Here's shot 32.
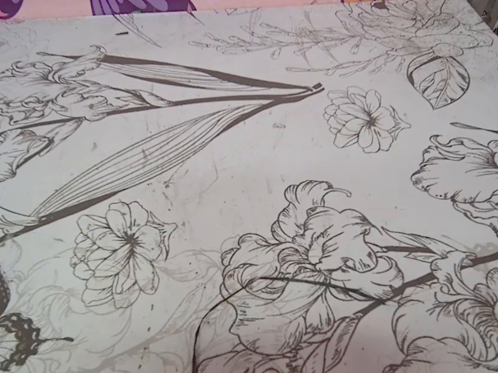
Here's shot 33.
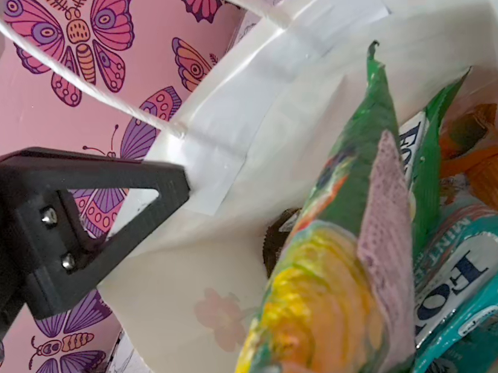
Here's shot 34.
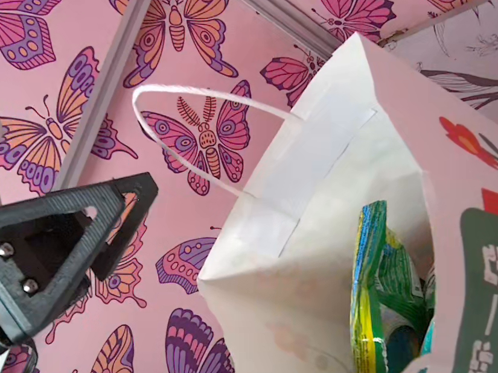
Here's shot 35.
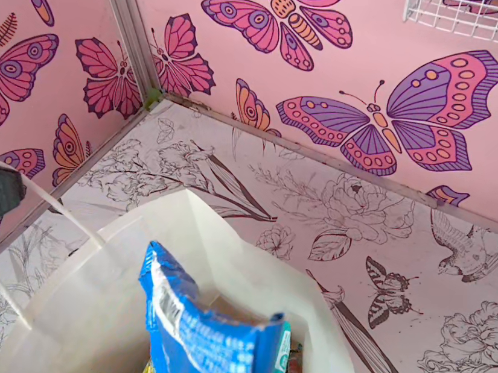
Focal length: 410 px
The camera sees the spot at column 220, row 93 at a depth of 77.4 centimeters.
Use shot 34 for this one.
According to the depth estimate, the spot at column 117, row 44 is 65.2 centimeters from the camera.
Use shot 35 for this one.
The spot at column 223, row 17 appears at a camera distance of 66.0 centimeters.
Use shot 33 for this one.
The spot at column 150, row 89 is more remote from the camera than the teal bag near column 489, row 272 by 46.9 centimeters.
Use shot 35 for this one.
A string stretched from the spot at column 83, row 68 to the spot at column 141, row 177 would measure 21.2 centimeters.
